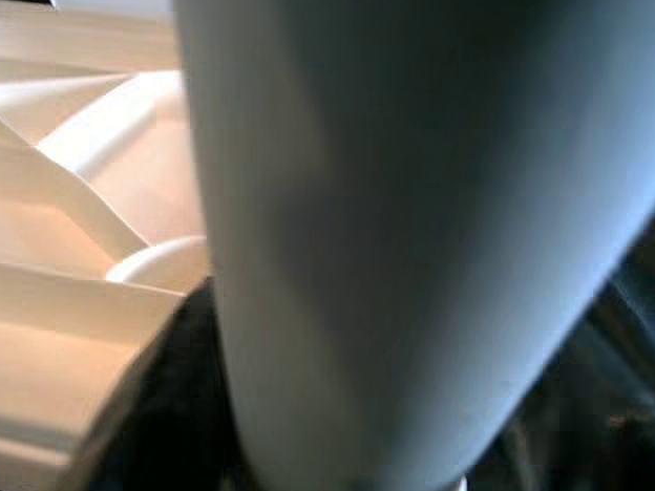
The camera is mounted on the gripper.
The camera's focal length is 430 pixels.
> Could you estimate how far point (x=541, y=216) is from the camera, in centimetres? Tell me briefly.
The distance between the lens and point (x=541, y=216) is 3.4 centimetres.
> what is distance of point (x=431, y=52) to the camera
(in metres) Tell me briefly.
Point (x=431, y=52) sits 0.027 metres from the camera.
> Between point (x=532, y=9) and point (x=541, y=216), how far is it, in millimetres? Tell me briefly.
The vector from point (x=541, y=216) to point (x=532, y=9) has a length of 15 millimetres.
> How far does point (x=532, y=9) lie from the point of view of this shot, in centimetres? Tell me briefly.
The range from the camera to point (x=532, y=9) is 2.6 centimetres.
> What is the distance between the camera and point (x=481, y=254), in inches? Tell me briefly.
The z-distance from the camera to point (x=481, y=254) is 1.4 inches.
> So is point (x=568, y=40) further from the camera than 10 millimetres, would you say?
yes
